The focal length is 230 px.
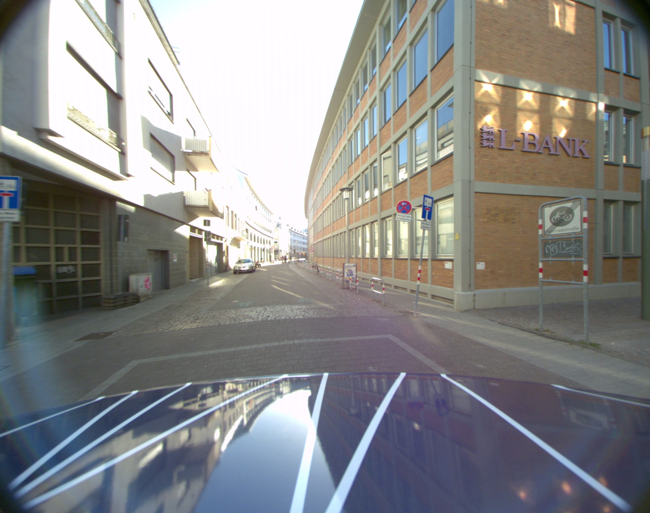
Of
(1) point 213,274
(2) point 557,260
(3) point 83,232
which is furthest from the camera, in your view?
(1) point 213,274

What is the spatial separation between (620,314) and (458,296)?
4496mm

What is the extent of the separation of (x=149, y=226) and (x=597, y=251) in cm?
1664

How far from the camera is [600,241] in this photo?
7.67m

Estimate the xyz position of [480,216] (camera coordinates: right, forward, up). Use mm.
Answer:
(4485, 6642, 1226)

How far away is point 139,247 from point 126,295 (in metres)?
1.91

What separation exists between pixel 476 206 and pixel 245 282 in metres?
12.8

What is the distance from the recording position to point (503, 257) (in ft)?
22.5

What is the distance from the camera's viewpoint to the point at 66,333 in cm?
540

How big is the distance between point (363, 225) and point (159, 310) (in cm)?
1047

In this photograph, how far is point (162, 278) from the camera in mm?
11117

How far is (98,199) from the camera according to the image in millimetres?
6967

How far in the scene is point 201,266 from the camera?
46.6 ft

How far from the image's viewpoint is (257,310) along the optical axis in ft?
23.4

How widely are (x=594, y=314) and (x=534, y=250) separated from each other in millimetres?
2231

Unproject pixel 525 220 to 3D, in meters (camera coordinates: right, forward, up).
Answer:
(6.13, 7.02, 1.18)

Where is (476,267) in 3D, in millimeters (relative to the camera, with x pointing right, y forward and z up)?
(4397, 6672, -261)

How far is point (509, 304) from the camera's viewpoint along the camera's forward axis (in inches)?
262

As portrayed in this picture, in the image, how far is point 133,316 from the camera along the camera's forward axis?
6947mm

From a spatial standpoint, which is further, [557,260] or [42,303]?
[42,303]

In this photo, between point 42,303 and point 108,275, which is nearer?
point 42,303

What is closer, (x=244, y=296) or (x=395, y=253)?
(x=244, y=296)

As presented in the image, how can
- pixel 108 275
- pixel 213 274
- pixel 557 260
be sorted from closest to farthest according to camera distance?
1. pixel 557 260
2. pixel 108 275
3. pixel 213 274
